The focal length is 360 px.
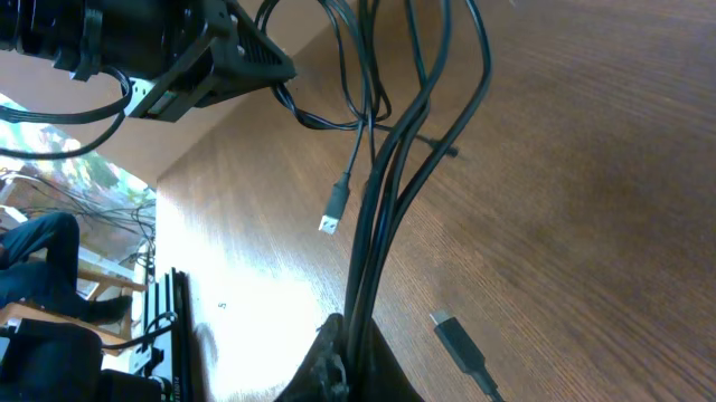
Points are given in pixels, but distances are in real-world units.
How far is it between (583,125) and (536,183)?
0.07 metres

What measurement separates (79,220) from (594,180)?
2.60 metres

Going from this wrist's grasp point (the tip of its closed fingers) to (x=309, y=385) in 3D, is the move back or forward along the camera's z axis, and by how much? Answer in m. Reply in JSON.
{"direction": "back", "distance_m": 0.036}

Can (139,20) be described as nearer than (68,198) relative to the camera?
Yes

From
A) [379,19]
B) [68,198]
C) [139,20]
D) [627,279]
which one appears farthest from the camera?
[68,198]

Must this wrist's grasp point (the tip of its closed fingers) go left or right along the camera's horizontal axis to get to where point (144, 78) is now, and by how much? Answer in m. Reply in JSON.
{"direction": "left", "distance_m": 0.114}

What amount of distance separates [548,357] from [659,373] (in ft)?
0.18

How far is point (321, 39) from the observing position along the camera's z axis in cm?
74.4

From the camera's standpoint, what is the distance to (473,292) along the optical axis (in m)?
0.28

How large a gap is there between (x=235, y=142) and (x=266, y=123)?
0.247ft

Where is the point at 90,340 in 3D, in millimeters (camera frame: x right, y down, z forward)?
(-224, 118, 304)

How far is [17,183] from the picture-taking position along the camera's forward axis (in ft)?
6.16

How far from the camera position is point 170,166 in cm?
79.0

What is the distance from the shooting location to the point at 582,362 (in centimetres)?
22.3

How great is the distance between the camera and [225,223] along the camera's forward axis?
1.759 ft

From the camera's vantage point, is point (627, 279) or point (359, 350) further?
point (627, 279)

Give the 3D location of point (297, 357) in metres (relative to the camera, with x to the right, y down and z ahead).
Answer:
(-0.054, 0.147, 0.338)

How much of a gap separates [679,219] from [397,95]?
33.4 centimetres

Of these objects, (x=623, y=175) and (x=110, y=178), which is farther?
(x=110, y=178)

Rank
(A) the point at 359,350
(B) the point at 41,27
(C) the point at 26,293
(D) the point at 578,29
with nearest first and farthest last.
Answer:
(A) the point at 359,350
(B) the point at 41,27
(D) the point at 578,29
(C) the point at 26,293

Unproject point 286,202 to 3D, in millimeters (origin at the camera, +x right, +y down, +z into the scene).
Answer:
(-91, 3, 486)

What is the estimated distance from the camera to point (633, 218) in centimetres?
25.3

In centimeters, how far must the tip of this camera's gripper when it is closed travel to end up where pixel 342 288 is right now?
26.5

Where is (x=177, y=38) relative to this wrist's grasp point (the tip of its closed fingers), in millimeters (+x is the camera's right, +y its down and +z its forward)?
(-89, -117, 87)

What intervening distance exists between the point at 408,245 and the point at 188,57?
23.8 cm

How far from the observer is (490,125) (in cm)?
37.2

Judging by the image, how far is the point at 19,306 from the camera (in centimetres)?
128.1
